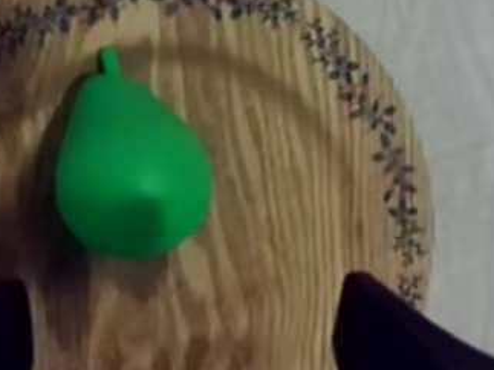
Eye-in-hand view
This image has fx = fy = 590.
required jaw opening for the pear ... 7.5 centimeters
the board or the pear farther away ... The board
